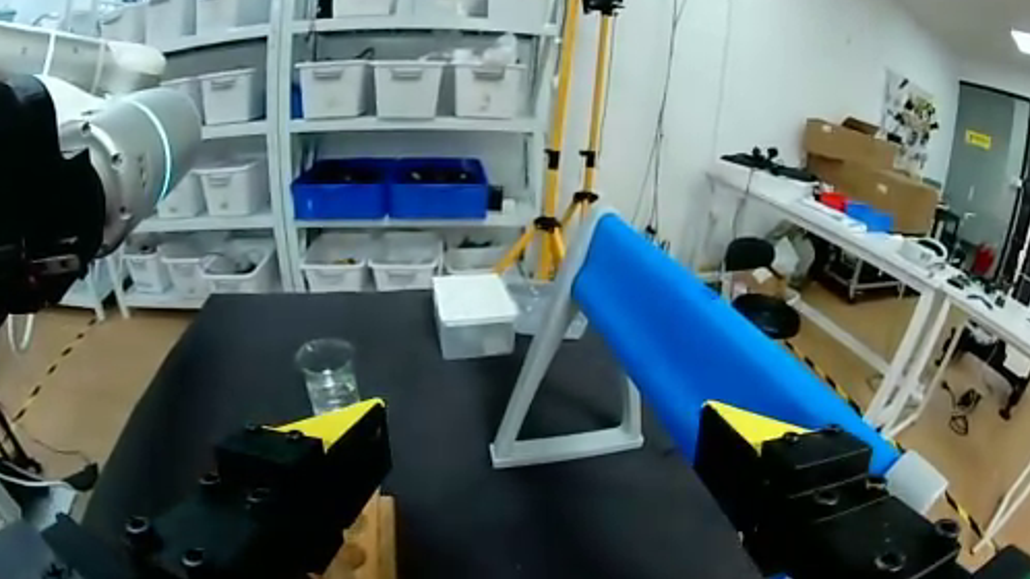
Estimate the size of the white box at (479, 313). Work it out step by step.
True size ≈ 10.7 cm
Edges: (437, 319), (517, 309)
Size in pixels = √((517 − 437)² + (319 − 309)²) = 81 px
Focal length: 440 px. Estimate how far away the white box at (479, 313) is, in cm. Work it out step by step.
Distance from the camera = focal length × true size / size in pixels = 440 × 10.7 / 81 = 58.1 cm
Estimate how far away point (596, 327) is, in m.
0.293
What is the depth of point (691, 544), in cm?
31.8
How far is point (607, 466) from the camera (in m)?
0.414
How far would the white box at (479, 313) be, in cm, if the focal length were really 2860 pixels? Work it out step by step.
Distance from the camera = focal length × true size / size in pixels = 2860 × 10.7 / 81 = 377.8 cm
